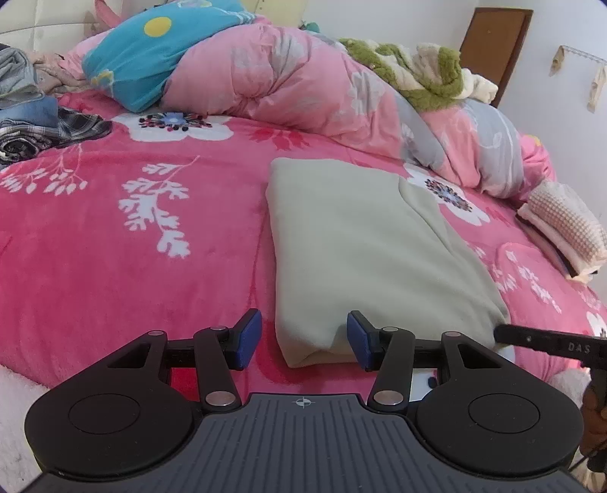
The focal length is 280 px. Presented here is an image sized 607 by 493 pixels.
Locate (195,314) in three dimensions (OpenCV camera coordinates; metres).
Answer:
(-0.072, 0.042, 0.175)

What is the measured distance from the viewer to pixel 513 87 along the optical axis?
1497mm

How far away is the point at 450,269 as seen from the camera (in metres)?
0.240

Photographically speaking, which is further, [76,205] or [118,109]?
[118,109]

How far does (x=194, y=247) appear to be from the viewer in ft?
0.724

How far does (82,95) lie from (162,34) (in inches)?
10.04

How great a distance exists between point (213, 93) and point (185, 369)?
0.481m

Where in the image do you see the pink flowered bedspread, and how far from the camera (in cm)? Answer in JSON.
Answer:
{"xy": [114, 266], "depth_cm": 17.6}

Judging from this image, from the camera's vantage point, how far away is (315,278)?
0.184 metres

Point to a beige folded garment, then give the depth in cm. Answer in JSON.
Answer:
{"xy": [364, 243], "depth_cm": 22.1}

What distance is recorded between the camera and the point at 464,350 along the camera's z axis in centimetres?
8.2

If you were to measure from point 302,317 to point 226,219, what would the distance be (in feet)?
0.466

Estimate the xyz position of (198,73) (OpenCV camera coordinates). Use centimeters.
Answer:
(-18.9, -31.7, 41.6)

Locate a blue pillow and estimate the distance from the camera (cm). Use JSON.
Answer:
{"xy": [152, 49], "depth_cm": 38.0}

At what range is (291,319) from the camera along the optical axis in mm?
164

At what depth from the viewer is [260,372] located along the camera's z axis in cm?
16.2

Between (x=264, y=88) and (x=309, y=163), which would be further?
(x=264, y=88)

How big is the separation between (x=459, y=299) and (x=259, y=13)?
7.271 ft

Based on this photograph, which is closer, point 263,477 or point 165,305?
point 263,477

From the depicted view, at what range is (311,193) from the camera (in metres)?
0.257
